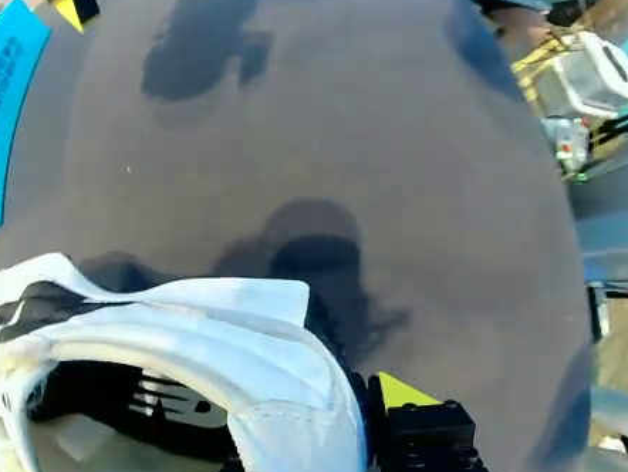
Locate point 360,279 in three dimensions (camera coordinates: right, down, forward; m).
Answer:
(0.033, 0.031, 0.214)

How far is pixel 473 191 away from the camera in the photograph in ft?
0.73

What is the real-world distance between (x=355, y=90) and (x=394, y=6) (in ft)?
0.46

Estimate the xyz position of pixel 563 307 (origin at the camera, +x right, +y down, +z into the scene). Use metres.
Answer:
(0.236, 0.065, 0.208)

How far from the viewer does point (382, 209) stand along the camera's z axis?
0.727 ft

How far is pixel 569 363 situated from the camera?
199mm

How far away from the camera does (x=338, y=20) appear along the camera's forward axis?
25.0 centimetres

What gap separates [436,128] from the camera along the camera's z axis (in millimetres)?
231

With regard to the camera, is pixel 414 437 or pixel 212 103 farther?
pixel 212 103

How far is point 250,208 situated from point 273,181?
0.03m

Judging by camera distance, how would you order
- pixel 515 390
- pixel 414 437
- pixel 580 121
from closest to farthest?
pixel 414 437 → pixel 515 390 → pixel 580 121

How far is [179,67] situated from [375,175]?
0.22 meters

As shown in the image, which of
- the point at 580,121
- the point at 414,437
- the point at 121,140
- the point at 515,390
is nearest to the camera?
the point at 414,437

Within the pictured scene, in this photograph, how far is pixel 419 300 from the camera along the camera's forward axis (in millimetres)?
212

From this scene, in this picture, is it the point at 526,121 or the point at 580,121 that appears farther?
the point at 580,121

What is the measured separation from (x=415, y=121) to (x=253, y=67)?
0.501 ft

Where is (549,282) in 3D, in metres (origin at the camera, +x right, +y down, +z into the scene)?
(0.215, 0.039, 0.212)

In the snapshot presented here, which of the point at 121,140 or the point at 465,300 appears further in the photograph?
the point at 121,140

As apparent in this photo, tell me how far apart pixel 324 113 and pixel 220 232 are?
4.92 inches

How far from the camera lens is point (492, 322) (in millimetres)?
208

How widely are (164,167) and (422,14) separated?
30.6 centimetres

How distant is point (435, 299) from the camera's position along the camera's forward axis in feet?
0.69

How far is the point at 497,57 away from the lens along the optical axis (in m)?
0.25
